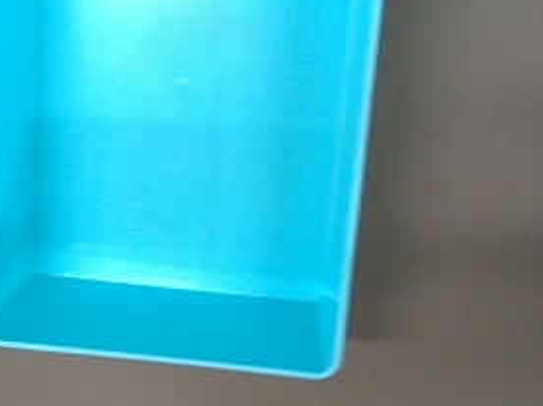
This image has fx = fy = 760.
1. Tell me the distance between the point at <83, 32> and the point at <489, 170>.
(A) 0.563 meters
(B) 0.296 meters
(B) 0.296 meters
2. Tell me the distance between the point at <163, 397> and the point at <155, 100>.
(A) 0.229 meters
(B) 0.403 meters
(A) 0.229 meters
3. Tell me the distance between the point at <40, 219> and the point at <307, 264>.
(A) 0.198 meters
(B) 0.100 meters
(A) 0.198 meters
